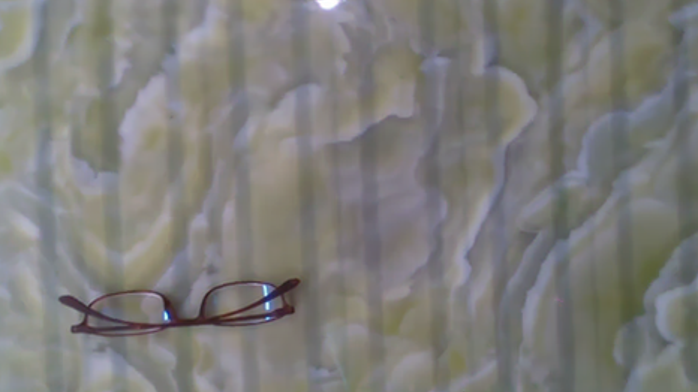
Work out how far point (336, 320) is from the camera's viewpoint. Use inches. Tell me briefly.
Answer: The depth of point (336, 320) is 16.5 inches.
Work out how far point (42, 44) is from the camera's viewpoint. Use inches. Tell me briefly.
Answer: The depth of point (42, 44) is 16.8 inches.
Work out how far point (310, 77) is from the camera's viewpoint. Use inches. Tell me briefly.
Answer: The depth of point (310, 77) is 16.7 inches.
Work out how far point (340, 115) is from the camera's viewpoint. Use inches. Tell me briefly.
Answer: The depth of point (340, 115) is 16.6 inches.
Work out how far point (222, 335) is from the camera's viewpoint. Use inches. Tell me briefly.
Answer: The depth of point (222, 335) is 16.6 inches.
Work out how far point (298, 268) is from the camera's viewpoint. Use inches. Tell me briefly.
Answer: The depth of point (298, 268) is 16.6 inches.
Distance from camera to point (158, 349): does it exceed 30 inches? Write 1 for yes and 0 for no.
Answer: 0
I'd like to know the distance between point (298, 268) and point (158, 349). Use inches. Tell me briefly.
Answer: The real-world distance between point (298, 268) and point (158, 349) is approximately 3.9 inches.
